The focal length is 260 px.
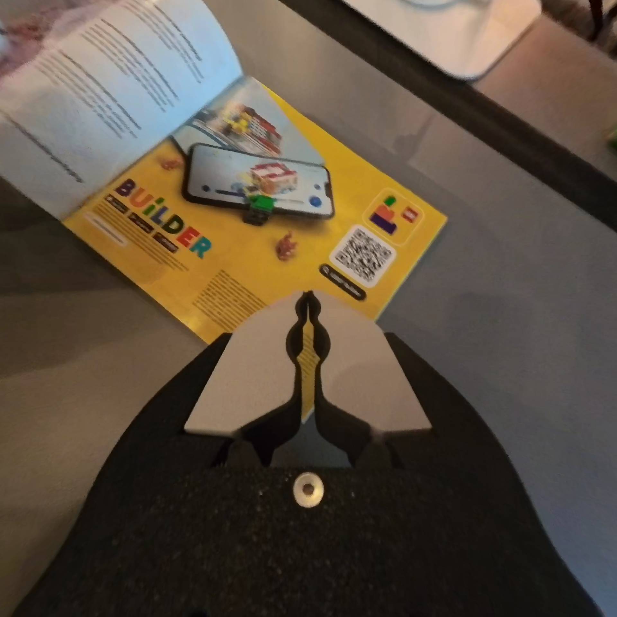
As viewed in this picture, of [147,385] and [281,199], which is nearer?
[147,385]

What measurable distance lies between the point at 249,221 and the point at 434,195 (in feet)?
0.470

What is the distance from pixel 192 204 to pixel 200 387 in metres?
0.148

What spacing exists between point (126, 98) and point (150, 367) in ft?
0.575

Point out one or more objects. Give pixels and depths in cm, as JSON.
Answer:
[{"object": "grey table", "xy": [500, 300], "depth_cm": 18.3}]

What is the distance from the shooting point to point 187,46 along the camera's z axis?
0.594 feet

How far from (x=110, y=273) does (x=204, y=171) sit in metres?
0.093

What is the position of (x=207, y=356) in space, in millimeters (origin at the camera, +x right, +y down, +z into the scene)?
(-34, 16, 86)

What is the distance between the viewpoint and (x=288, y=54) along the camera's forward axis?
22.6 centimetres

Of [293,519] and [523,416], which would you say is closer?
[293,519]

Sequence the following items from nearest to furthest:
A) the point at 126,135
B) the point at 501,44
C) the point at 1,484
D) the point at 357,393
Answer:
the point at 357,393 → the point at 1,484 → the point at 126,135 → the point at 501,44

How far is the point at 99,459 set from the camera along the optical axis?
0.139 m

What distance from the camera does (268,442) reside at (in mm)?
70

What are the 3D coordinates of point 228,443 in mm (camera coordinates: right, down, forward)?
(-19, 32, 62)

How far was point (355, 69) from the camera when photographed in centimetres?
22.8

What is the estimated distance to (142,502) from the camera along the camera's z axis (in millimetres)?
51

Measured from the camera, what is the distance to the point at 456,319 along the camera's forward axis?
0.176 m

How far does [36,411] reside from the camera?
0.142 meters
